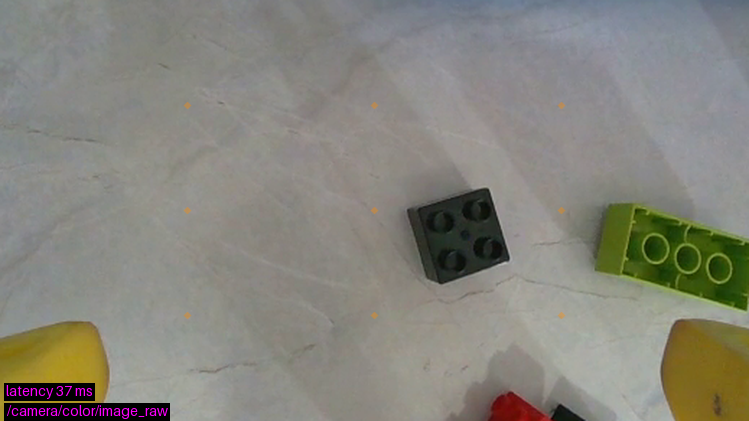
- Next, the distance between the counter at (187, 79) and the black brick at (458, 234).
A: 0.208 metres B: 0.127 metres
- B
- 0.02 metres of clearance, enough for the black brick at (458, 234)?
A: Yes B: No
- B
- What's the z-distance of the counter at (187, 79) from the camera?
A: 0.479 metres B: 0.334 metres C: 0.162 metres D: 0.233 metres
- D
